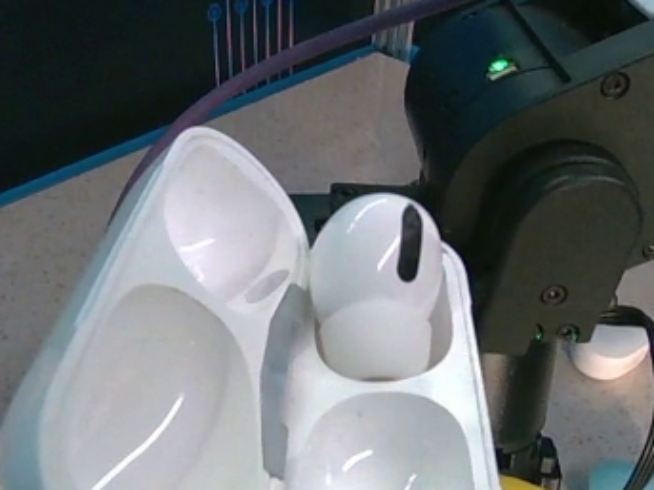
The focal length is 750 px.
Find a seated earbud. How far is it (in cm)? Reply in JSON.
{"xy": [374, 258], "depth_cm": 8.1}
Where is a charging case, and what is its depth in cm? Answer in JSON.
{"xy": [193, 477], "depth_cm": 6.0}
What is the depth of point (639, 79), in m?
0.163
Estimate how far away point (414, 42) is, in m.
0.962
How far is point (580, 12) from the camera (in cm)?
20.1
